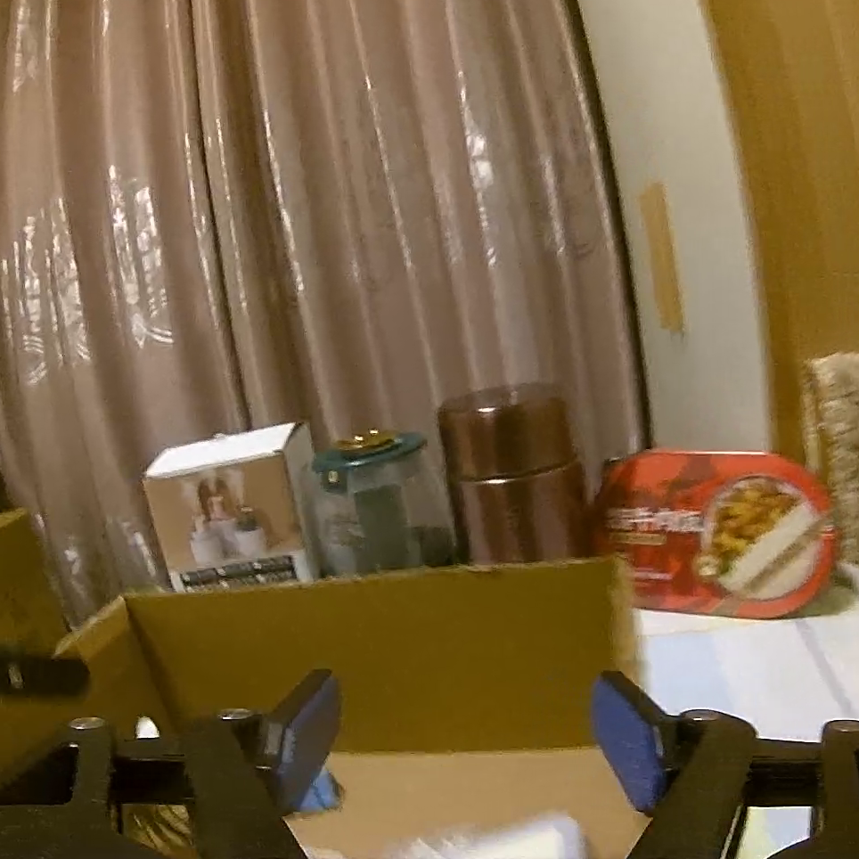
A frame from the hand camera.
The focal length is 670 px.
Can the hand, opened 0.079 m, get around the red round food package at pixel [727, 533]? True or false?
false
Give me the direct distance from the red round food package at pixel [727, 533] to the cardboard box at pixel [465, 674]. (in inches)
around 10 in
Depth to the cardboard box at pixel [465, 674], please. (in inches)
around 15 in
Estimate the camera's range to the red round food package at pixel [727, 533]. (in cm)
around 50 cm
